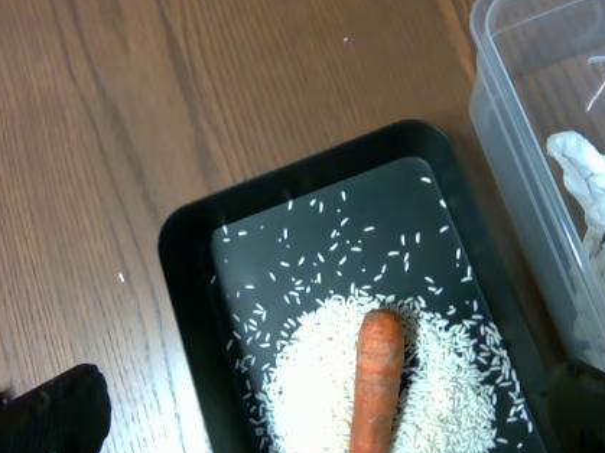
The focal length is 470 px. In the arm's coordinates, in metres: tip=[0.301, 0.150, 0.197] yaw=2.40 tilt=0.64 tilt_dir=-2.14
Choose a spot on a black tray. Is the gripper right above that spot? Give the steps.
Black tray: pixel (215, 260)
Where the gripper would land: (361, 334)
Error right in the image ≈ -0.099 m
Error up in the image ≈ 0.046 m
Image right, in the arm's axes = (cos(yaw), sin(yaw)) = (cos(2.40), sin(2.40)) = (-0.737, 0.675)
Image up, in the arm's axes = (-sin(yaw), cos(yaw)) = (-0.675, -0.737)
Move = error right × image right + error up × image up = -0.099 × (-0.737, 0.675) + 0.046 × (-0.675, -0.737) = (0.042, -0.101) m
Target = tip + move = (0.301, 0.150) + (0.042, -0.101) = (0.343, 0.049) m
Length of the move = √(0.042² + (-0.101)²) = 0.109 m
Lined up (within 0.02 m)? 0.109 ≥ 0.02, so no
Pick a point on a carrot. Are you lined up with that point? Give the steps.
Carrot: pixel (380, 359)
Where the gripper would land: (361, 334)
Error right in the image ≈ 0.011 m
Error up in the image ≈ -0.013 m
Image right, in the arm's axes = (cos(yaw), sin(yaw)) = (cos(2.40), sin(2.40)) = (-0.737, 0.675)
Image up, in the arm's axes = (-sin(yaw), cos(yaw)) = (-0.675, -0.737)
Move = error right × image right + error up × image up = 0.011 × (-0.737, 0.675) + (-0.013) × (-0.675, -0.737) = (0.001, 0.017) m
Target = tip + move = (0.301, 0.150) + (0.001, 0.017) = (0.302, 0.167) m
Length of the move = √(0.001² + 0.017²) = 0.017 m
Lined up (within 0.02 m)? 0.017 < 0.02, so yes
